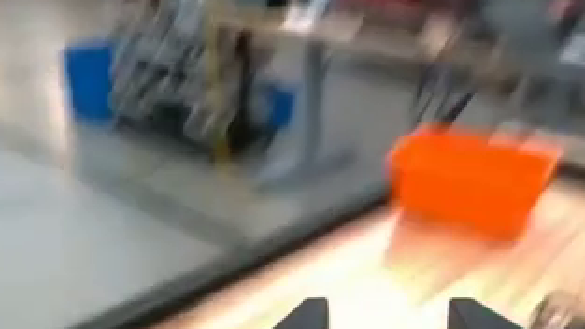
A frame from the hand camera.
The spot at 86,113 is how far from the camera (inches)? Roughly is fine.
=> about 157 inches
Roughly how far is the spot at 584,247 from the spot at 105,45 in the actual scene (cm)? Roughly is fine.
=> about 350 centimeters
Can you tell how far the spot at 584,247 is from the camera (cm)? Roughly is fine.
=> about 58 centimeters
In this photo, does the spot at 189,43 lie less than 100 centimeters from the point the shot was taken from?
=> no
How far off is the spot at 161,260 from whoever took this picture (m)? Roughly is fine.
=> about 2.30 meters
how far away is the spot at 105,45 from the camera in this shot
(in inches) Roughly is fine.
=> about 146 inches
